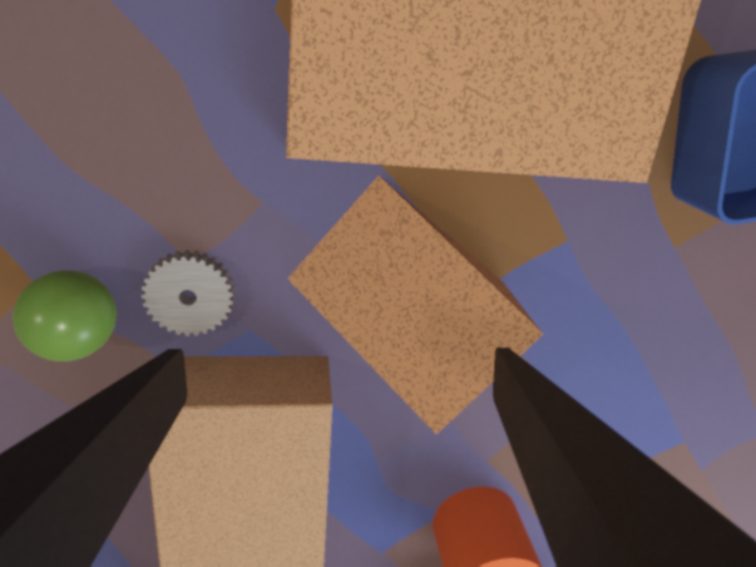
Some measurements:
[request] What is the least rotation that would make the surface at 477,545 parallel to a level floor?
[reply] 90°
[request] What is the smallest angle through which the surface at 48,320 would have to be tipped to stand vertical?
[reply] 67°
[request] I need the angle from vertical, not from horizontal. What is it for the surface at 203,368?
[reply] 0°
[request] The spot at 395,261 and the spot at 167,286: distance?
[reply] 4.2 inches
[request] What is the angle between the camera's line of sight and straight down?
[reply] 27°
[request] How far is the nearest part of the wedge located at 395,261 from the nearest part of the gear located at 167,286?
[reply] 1.0 inches
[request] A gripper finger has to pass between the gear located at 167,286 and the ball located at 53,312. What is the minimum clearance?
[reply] 0.4 inches
